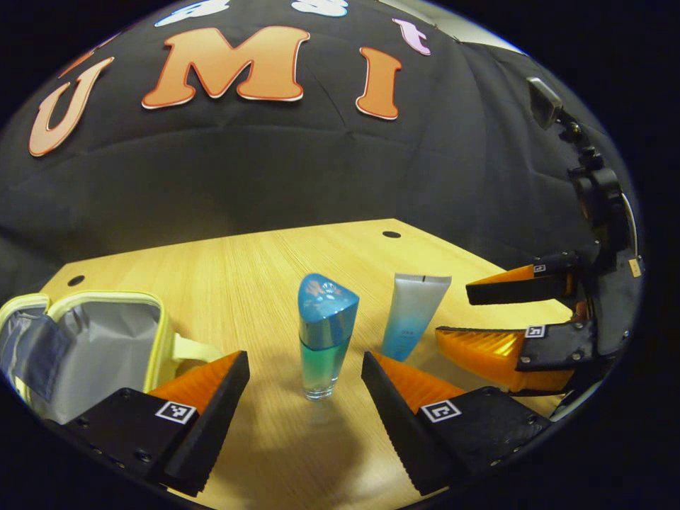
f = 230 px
Q: Kindly provide the distance between the surface at column 383, row 201 and the surface at column 310, row 125. I need it in centimeters.
A: 38.6 cm.
Q: What's the range from the camera to the surface at column 383, row 201 in centimeters?
A: 75.8 cm.
Q: How far away from the viewer does the surface at column 411, row 285 sit in centimeters?
A: 18.3 cm.
Q: I want to know how far the surface at column 411, row 285 is from the surface at column 324, row 411. I need it in centimeters.
A: 16.6 cm.
Q: camera to the surface at column 413, row 204 distance pls
I need it in centimeters.
A: 82.4 cm.
Q: What's the depth to the surface at column 372, row 275 in centimeters?
A: 43.2 cm.
Q: how far away is the surface at column 324, row 411 from the camera in this shot
I need it in centimeters.
A: 17.7 cm.
Q: what is distance of the surface at column 310, row 125 to the camera
I need it in centimeters.
A: 48.3 cm.
